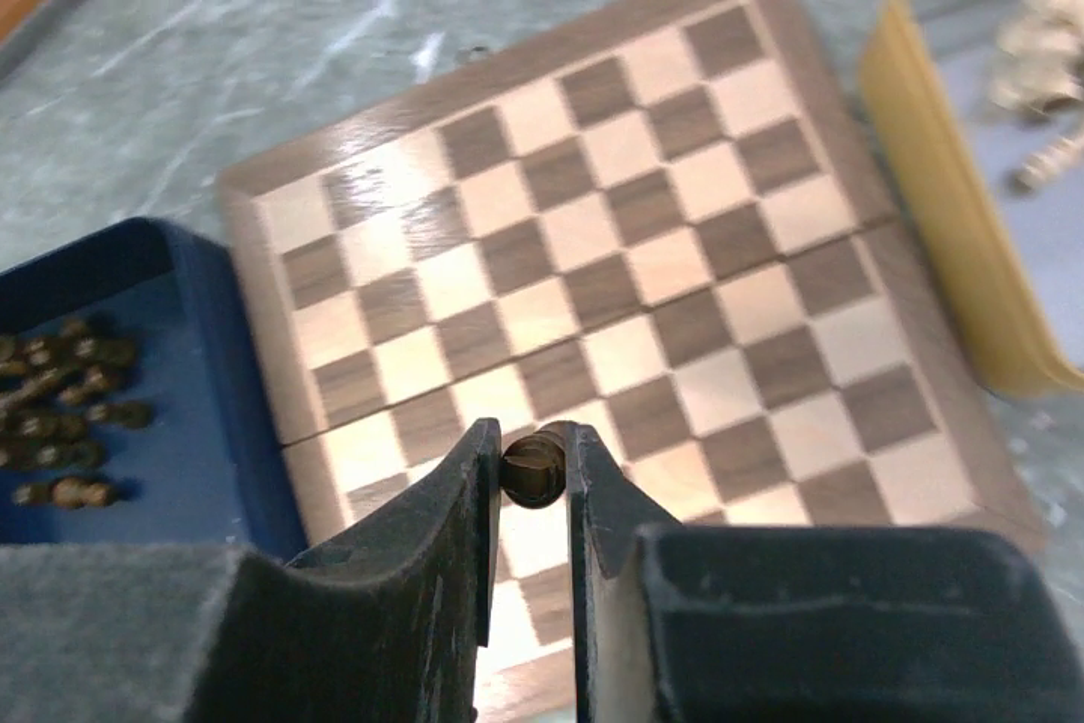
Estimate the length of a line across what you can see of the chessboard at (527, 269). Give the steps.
Physical span ≈ 31.0 cm
Edges: (239, 267), (925, 274)
Apparent span = √((925 - 239)² + (274 - 267)²) = 686 px
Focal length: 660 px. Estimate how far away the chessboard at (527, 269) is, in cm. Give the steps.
Distance from the camera = focal length × physical span / apparent span = 660 × 31.0 / 686 = 29.8 cm
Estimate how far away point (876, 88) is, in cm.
28.6
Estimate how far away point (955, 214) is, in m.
0.260
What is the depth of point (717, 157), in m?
0.288
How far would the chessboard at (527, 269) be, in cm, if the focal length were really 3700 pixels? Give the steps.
Distance from the camera = focal length × physical span / apparent span = 3700 × 31.0 / 686 = 167.2 cm
